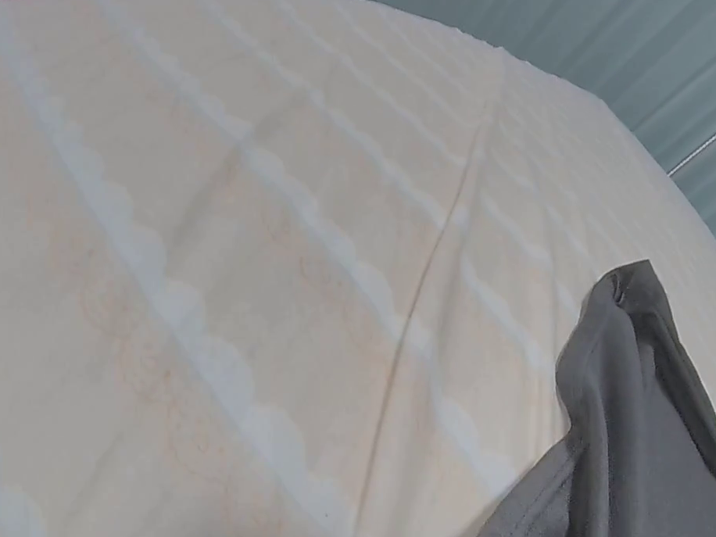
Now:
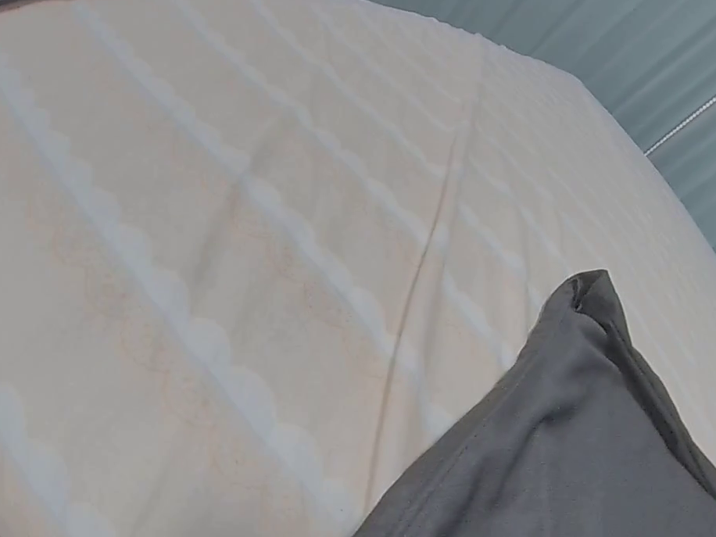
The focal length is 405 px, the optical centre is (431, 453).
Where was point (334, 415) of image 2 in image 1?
[325, 399]
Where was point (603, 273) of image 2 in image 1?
[643, 263]
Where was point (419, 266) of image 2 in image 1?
[435, 247]
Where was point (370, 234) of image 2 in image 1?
[381, 210]
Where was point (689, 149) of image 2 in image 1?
[713, 170]
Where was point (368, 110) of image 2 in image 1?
[385, 98]
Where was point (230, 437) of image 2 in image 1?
[192, 416]
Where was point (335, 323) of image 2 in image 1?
[335, 296]
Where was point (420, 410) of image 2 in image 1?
[432, 402]
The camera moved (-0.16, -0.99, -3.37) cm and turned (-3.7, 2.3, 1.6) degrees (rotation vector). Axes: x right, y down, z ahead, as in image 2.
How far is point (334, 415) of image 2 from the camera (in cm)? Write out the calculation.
Same point in image 1: (325, 399)
Lens distortion: small
With the camera's turn undone = (325, 399) rotated by (3.7, -2.3, -1.6) degrees = (304, 375)
Shift in y = 375 − 415 = -40 px
Pixels from centre = 375 − 453 = -78 px
Depth = (focal length × move down − pixels from centre × move ahead) ÷ shift = (405 × (-0.99) − (-78) × (-3.37)) ÷ (-40) = (-400.95 − 262.86) ÷ (-40) = -663.81 ÷ (-40) = 16.6 cm
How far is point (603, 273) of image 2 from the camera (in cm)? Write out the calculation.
Same point in image 1: (643, 263)
Lens distortion: too large to triangulate
Depth ≈ 28.9 cm
